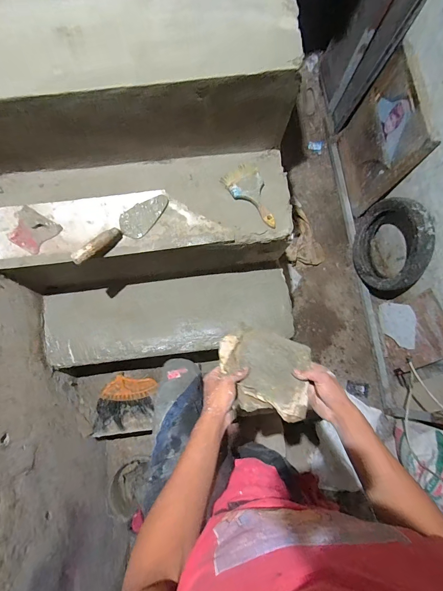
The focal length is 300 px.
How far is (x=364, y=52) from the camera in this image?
74.41 inches

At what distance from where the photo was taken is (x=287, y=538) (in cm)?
27.6

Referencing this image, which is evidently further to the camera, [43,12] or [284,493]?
[43,12]

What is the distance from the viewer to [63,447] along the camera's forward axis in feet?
3.442

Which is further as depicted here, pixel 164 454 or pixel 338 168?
pixel 338 168

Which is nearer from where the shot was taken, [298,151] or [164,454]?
[164,454]

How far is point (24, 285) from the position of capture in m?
0.945

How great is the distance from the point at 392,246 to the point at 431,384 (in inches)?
31.45

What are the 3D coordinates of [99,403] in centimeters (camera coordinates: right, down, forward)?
(-48.4, 43.1, 115.4)

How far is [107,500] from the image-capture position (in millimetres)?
1239

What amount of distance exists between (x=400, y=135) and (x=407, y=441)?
1522 mm

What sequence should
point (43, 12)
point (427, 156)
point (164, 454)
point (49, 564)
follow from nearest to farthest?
point (164, 454) < point (43, 12) < point (49, 564) < point (427, 156)

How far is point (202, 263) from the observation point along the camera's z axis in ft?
3.378

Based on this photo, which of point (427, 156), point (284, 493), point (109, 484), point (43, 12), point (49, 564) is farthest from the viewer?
point (427, 156)

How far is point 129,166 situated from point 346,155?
165.7cm

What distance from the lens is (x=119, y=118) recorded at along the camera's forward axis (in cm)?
79.1

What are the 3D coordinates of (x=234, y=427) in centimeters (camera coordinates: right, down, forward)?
(5.8, 61.3, 134.8)

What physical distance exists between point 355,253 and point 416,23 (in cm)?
109.1

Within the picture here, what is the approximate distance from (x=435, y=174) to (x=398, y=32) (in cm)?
82.1

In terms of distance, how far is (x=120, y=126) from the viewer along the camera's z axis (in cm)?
81.3

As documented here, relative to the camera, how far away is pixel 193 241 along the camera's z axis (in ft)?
2.813

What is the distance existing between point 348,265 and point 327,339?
47.8 centimetres

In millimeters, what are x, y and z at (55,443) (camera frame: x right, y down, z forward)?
(-578, 518, 1003)
